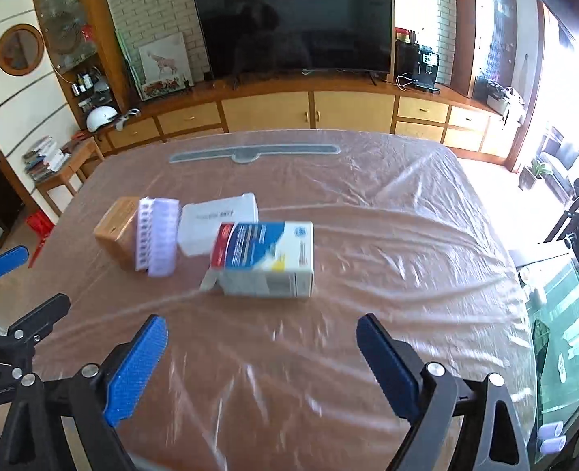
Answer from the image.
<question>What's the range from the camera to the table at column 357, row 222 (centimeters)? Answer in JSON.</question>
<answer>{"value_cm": 26.1}</answer>
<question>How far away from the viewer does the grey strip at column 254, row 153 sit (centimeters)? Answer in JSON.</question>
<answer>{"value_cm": 35.7}</answer>
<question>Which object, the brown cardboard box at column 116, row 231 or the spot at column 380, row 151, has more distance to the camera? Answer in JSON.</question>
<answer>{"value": "spot at column 380, row 151"}</answer>
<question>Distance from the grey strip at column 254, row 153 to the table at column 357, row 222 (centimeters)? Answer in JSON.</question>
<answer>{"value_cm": 19.0}</answer>
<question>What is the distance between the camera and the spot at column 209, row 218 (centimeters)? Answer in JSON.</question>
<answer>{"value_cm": 24.3}</answer>
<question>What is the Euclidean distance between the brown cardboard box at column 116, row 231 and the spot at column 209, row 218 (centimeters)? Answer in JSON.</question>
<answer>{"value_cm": 9.7}</answer>
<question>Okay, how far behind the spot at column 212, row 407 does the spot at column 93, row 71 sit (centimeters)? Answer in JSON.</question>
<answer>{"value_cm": 112.4}</answer>
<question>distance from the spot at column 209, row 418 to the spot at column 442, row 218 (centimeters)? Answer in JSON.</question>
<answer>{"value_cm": 31.4}</answer>
